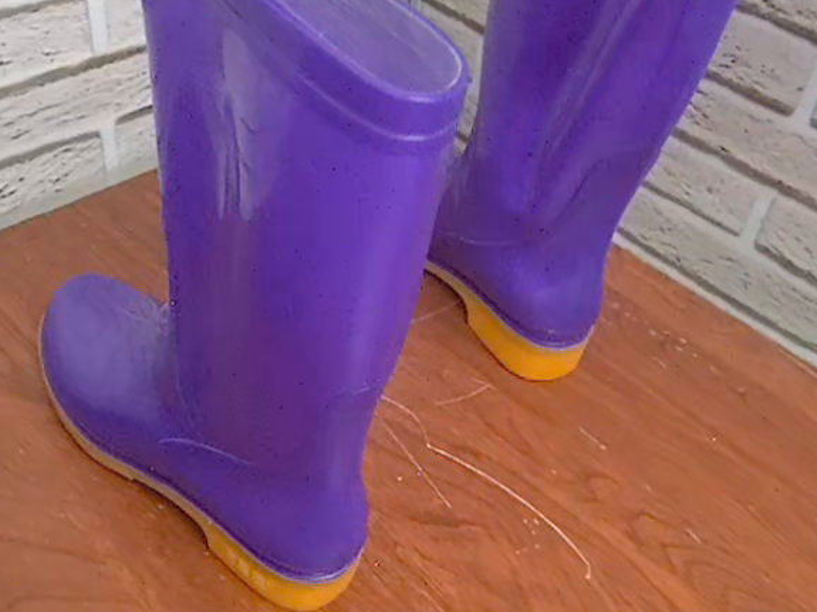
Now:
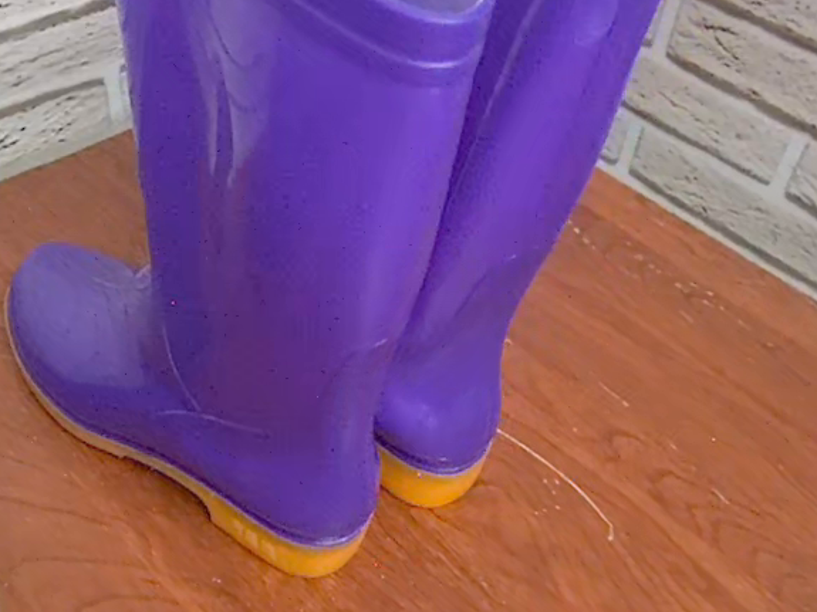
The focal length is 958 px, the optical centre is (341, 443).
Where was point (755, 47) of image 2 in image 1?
[723, 106]
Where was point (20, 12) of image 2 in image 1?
[21, 69]
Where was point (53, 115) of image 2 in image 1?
[50, 166]
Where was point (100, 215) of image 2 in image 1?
[94, 261]
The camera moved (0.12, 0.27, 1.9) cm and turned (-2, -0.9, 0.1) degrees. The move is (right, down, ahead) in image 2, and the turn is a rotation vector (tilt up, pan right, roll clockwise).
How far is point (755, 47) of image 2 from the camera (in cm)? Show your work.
Same point in image 1: (723, 106)
Lens distortion: small, but non-square pixels can throw off triangulation
Depth by eye: about 62.8 cm
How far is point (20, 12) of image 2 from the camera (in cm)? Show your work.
Same point in image 1: (21, 69)
Lens distortion: small, but non-square pixels can throw off triangulation
Depth by eye: about 60.8 cm
